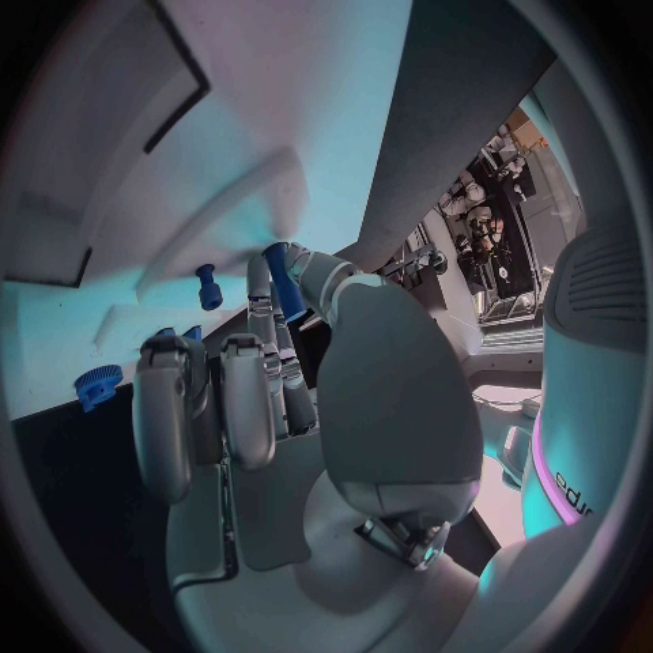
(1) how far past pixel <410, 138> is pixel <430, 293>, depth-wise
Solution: Pixel <430, 293> is farther from the camera than pixel <410, 138> by 1211 mm.
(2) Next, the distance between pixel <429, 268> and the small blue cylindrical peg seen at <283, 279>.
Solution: The straight-line distance between pixel <429, 268> and the small blue cylindrical peg seen at <283, 279> is 1498 mm.
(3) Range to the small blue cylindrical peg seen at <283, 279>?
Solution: Looking through the camera, the small blue cylindrical peg seen at <283, 279> is about 119 mm away.
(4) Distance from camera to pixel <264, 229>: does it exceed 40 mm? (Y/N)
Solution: Y
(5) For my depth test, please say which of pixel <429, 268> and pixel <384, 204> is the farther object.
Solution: Of the pair pixel <429, 268> and pixel <384, 204>, the one farther out is pixel <429, 268>.
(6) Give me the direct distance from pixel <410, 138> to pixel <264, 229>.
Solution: The straight-line distance between pixel <410, 138> and pixel <264, 229> is 108 mm.
